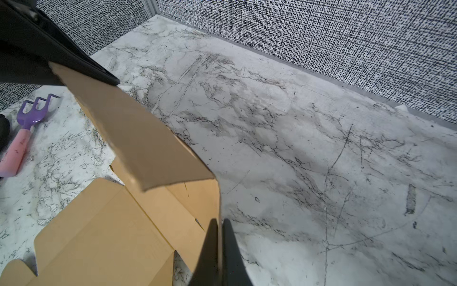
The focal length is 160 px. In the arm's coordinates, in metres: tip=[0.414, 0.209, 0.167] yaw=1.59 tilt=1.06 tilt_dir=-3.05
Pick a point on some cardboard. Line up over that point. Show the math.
Cardboard: at (111, 239)
Going straight down, the gripper lands at: (232, 241)
Error right in the image ≈ -0.178 m
Error up in the image ≈ 0.002 m
Image right, in the arm's axes = (cos(yaw), sin(yaw)) = (cos(1.59), sin(1.59)) = (-0.019, 1.000)
Image up, in the arm's axes = (-sin(yaw), cos(yaw)) = (-1.000, -0.019)
Move = error right × image right + error up × image up = -0.178 × (-0.019, 1.000) + 0.002 × (-1.000, -0.019) = (0.001, -0.178) m
Goal = tip + move = (0.414, 0.209) + (0.001, -0.178) = (0.415, 0.031) m
Length of the move = √(0.001² + (-0.178)²) = 0.178 m
Lined up before moving (within 0.02 m)? 0.178 ≥ 0.02, so no
